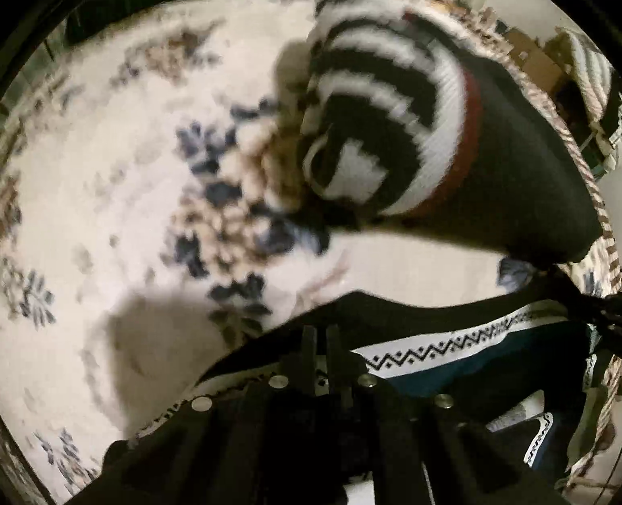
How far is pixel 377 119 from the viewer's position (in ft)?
0.29

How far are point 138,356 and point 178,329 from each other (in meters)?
0.04

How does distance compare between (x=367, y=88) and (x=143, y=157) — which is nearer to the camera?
(x=367, y=88)

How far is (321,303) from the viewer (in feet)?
0.45

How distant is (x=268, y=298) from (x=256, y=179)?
0.08 meters

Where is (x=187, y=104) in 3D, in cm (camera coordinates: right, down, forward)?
(-11.2, -13.5, 17.4)

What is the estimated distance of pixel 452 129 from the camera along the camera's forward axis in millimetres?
85

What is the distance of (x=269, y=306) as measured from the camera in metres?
0.13

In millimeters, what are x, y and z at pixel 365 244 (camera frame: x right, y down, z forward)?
(33, -5, 147)

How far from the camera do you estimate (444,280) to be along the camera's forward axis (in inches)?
5.69

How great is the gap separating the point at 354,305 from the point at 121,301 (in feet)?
0.49

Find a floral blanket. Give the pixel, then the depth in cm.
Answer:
[114, 196], 14.5 cm

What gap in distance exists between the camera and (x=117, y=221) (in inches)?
5.49

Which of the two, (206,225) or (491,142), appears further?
(206,225)

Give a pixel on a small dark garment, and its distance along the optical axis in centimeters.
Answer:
(456, 349), 12.2 centimeters

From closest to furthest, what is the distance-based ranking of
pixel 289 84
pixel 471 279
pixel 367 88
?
pixel 367 88 → pixel 471 279 → pixel 289 84

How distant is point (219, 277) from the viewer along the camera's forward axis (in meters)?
0.14

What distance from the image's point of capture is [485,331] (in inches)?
4.96

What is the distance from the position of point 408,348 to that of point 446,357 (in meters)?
0.03
